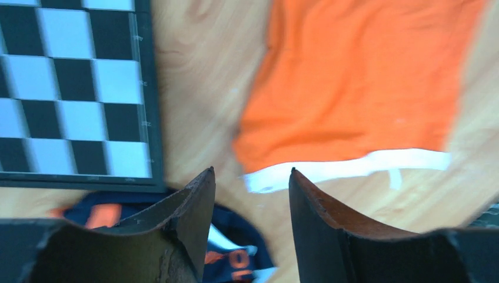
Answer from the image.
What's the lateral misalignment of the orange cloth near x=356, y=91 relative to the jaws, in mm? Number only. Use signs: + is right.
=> +92
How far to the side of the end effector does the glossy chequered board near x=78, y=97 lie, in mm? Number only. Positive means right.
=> -150
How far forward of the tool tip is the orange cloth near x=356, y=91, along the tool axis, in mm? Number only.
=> 99
